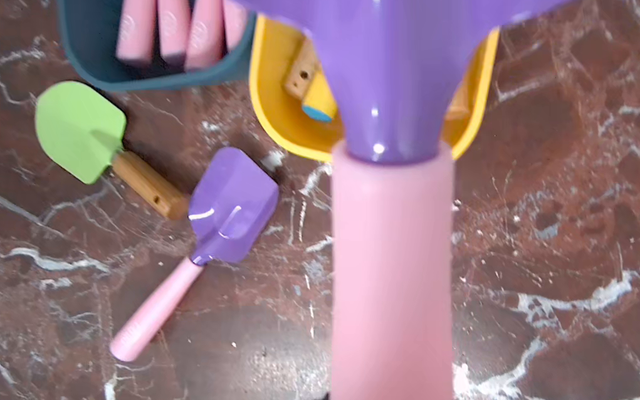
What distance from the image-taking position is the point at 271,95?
319 mm

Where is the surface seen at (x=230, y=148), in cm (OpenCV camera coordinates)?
(-7.0, -4.1, 36.7)

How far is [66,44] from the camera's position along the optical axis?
0.36 meters

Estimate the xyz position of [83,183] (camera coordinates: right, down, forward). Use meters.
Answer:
(-0.220, -0.017, 0.448)

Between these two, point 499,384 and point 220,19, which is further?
point 220,19

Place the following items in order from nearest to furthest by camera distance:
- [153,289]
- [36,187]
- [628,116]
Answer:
1. [628,116]
2. [153,289]
3. [36,187]

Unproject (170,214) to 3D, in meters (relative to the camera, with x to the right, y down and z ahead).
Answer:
(-0.120, 0.010, 0.377)

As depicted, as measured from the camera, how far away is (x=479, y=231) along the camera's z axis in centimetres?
32.3

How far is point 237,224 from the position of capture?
385 millimetres

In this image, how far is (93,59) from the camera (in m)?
0.37

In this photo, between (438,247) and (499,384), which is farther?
(499,384)

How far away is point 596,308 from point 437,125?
1.039 ft

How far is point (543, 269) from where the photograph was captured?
1.011ft

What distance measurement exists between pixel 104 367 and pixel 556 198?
1.433ft

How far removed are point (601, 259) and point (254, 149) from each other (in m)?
0.30

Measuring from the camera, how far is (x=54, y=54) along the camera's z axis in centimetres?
45.0

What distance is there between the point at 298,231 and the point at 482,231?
0.16 meters

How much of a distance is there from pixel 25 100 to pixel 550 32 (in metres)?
0.49

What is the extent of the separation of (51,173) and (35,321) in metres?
0.14

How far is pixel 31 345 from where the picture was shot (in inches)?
18.91

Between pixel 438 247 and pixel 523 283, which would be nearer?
pixel 438 247

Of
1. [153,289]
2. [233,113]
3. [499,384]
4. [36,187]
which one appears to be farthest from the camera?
[36,187]

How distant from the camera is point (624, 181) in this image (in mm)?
284
